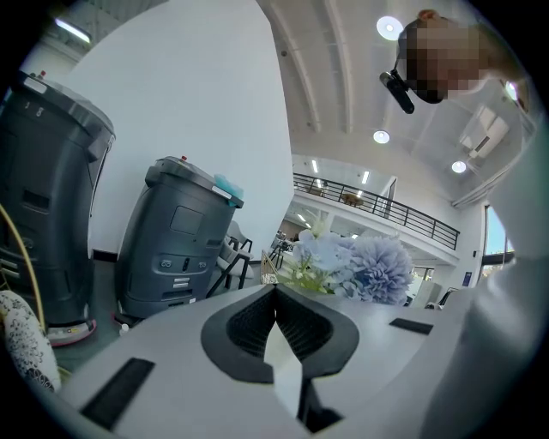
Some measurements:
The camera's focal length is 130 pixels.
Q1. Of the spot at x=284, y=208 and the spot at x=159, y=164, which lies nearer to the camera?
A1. Between the spot at x=284, y=208 and the spot at x=159, y=164, the lens is nearest to the spot at x=159, y=164.

